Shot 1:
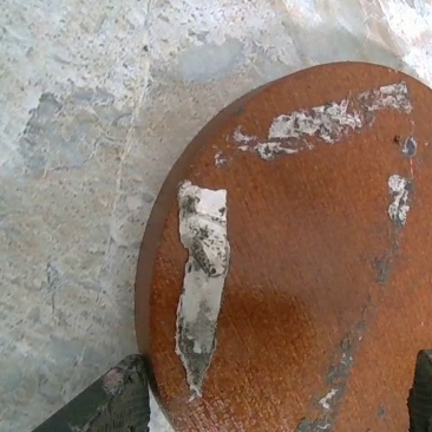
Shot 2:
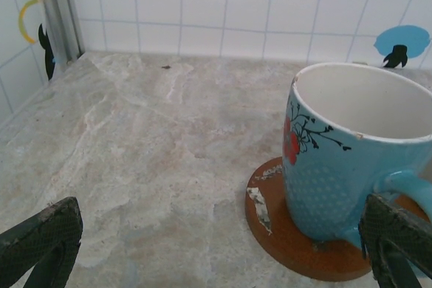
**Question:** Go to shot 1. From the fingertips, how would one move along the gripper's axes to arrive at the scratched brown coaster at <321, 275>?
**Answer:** Right: 10 mm, up: 14 mm, forward: 17 mm.

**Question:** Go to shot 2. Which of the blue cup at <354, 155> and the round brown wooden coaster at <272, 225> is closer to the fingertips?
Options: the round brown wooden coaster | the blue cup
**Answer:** the blue cup

